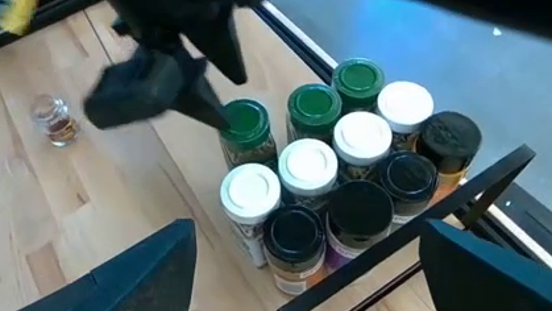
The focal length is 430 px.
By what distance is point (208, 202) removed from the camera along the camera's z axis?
1.416 feet

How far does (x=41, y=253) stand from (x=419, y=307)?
40.0 cm

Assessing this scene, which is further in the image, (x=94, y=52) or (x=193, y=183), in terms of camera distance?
(x=94, y=52)

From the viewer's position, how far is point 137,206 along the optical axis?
1.590ft

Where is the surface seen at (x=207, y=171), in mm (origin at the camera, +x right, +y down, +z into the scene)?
(-73, 18, 451)

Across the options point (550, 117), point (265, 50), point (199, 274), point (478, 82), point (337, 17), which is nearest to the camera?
point (199, 274)

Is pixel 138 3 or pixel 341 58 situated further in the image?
pixel 341 58

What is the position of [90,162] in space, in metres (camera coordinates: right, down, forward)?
(-0.229, 0.009, 0.521)

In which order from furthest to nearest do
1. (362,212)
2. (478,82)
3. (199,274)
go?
(478,82) > (199,274) > (362,212)

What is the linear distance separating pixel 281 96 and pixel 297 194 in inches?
8.09

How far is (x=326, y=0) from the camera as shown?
1884mm

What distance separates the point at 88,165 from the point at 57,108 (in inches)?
3.03

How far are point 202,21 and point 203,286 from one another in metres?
0.259

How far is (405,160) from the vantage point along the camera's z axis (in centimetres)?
32.1

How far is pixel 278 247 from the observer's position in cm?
29.2

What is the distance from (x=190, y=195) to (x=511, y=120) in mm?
1331

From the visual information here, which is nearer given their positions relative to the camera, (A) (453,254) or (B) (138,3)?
(A) (453,254)

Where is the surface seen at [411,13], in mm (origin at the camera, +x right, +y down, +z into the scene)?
(564, -588, 1789)

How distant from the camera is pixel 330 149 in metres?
0.329

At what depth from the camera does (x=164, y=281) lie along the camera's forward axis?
81mm

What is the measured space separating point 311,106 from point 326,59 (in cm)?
23.4

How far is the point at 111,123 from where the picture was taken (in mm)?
238

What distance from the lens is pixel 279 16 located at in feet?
2.032
